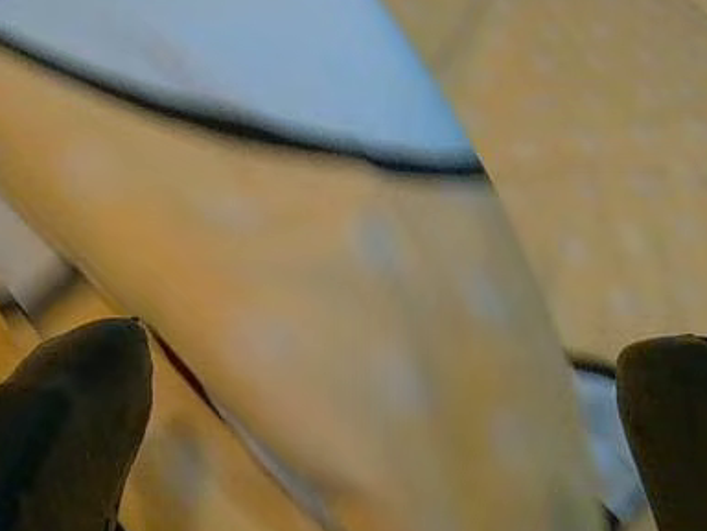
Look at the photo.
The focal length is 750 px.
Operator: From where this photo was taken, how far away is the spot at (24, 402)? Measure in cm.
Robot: 7.6
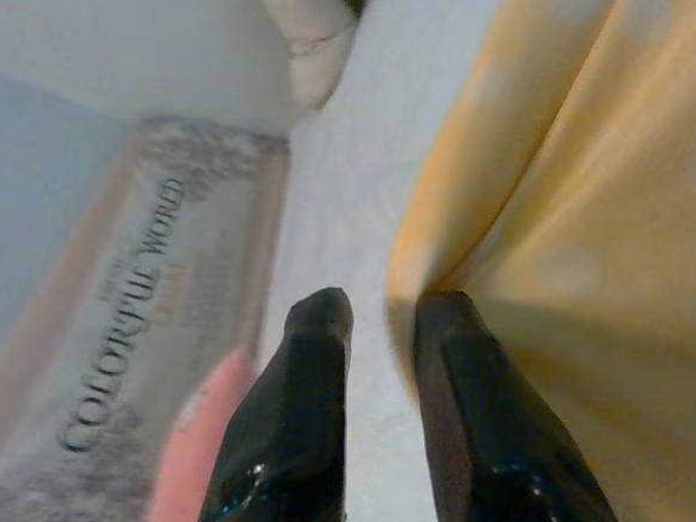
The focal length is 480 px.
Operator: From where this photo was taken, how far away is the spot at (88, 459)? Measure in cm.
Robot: 75.5
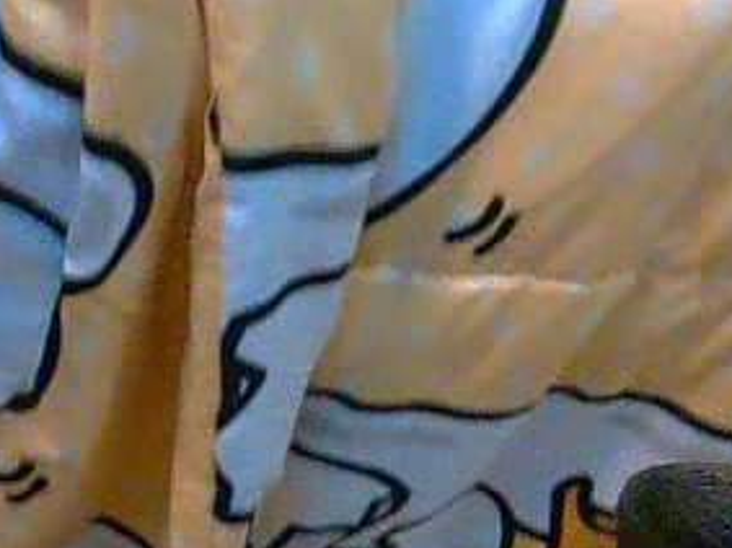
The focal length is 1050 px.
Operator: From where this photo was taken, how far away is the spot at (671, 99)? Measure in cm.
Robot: 31.7
